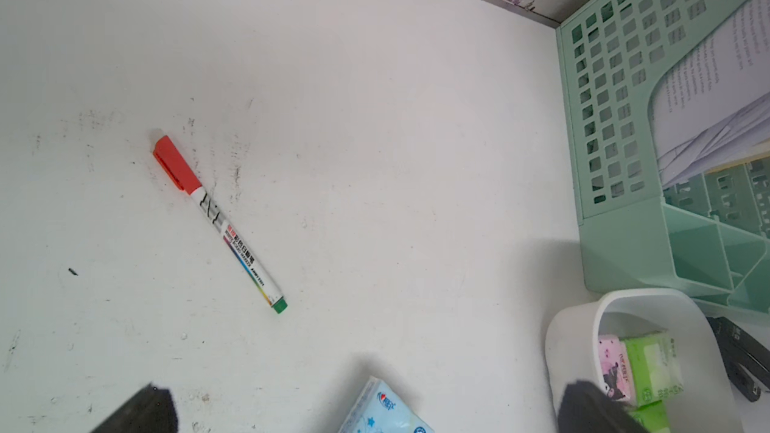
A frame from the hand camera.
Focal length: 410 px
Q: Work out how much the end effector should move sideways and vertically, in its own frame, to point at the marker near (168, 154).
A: 14.2 cm left and 3.3 cm down
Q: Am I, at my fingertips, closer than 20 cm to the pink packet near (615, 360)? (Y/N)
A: N
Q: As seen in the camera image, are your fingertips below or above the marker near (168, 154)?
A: below
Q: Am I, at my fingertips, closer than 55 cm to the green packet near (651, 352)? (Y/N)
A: Y
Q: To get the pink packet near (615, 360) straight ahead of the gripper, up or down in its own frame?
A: down
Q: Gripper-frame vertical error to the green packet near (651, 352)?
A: 22.4 cm down
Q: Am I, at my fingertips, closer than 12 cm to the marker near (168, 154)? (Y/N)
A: N
